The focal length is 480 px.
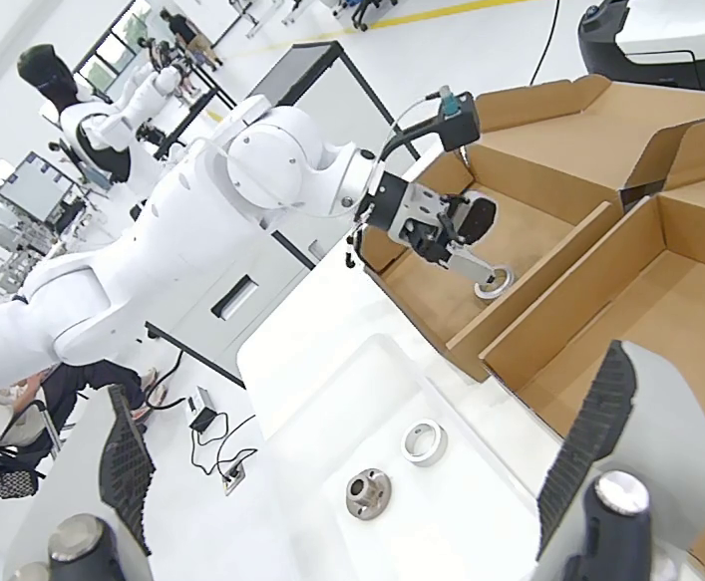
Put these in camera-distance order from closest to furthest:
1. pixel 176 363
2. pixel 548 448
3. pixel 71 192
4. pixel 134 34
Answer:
pixel 548 448
pixel 176 363
pixel 71 192
pixel 134 34

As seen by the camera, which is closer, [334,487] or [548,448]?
[548,448]

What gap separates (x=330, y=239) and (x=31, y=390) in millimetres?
2116

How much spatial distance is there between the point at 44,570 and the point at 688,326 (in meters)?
0.463

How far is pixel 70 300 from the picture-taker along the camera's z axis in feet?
1.756

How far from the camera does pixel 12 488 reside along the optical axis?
2162 millimetres

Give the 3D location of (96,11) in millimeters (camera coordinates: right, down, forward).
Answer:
(-2755, -2954, 5542)

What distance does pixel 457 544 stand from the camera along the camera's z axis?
39.7 cm

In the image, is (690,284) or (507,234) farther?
(507,234)

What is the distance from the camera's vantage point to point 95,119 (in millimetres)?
1862

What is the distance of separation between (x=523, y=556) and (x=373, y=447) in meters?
0.220

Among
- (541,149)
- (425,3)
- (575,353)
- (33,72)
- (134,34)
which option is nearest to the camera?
(575,353)

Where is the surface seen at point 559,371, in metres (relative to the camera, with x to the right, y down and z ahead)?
(0.194, 0.077, 0.441)

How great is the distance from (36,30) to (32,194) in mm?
1746

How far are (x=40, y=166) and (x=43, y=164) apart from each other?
0.147 feet

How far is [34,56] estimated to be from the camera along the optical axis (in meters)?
1.874

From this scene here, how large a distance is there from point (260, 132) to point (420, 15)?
402.3 cm

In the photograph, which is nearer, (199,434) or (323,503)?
(323,503)

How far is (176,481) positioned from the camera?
228.2cm

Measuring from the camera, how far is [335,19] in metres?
4.736

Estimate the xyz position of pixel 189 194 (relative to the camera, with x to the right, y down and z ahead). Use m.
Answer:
(-0.166, -0.092, 0.503)

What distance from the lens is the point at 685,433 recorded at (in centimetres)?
7.3

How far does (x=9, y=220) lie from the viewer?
548.7 cm
